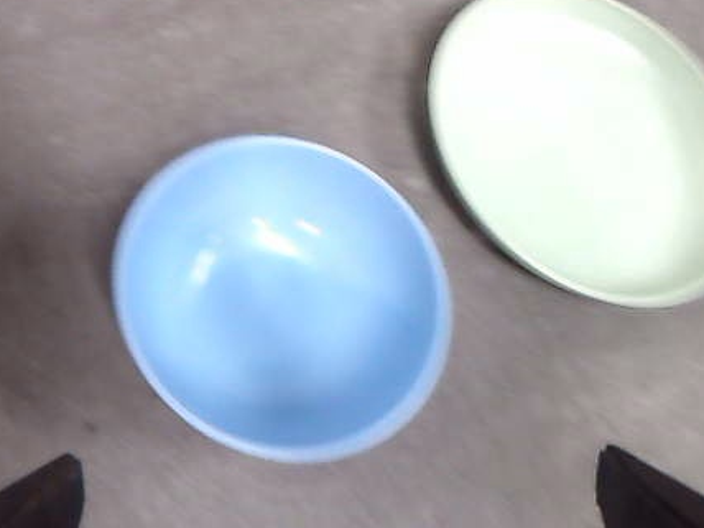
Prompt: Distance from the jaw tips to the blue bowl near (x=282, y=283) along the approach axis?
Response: ~22.4 cm.

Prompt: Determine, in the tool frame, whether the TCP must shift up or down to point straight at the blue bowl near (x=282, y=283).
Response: Down.

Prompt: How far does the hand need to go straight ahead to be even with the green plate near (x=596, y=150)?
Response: ~33.7 cm.

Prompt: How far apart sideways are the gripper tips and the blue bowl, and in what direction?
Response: Left by 3.0 cm.

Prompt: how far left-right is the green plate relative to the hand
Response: Right by 14.8 cm.

